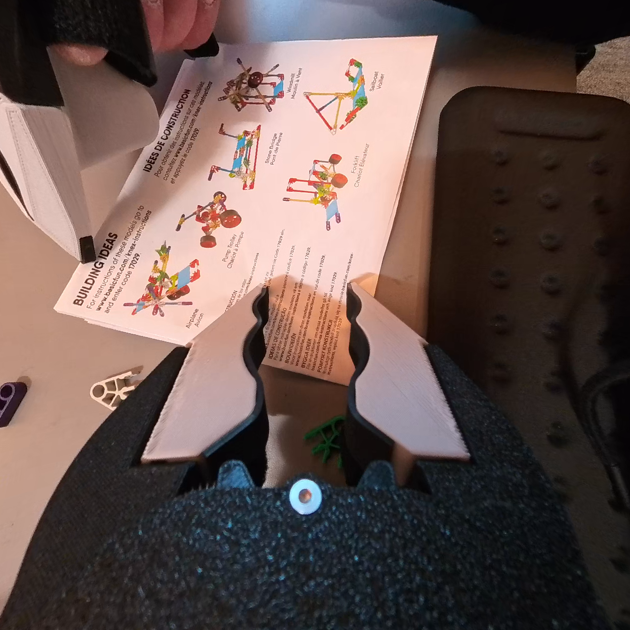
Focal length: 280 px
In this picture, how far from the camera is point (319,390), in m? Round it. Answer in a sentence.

Point (319,390) appears at a camera distance of 0.15 metres.

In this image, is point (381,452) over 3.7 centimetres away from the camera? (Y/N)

Y

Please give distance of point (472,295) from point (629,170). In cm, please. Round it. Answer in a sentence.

Point (472,295) and point (629,170) sit about 10 centimetres from each other.

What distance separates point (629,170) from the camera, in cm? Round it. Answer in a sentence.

Point (629,170) appears at a camera distance of 14 centimetres.

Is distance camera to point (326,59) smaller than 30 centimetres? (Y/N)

Y

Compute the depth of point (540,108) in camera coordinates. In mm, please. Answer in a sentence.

Looking through the camera, point (540,108) is about 154 millimetres away.

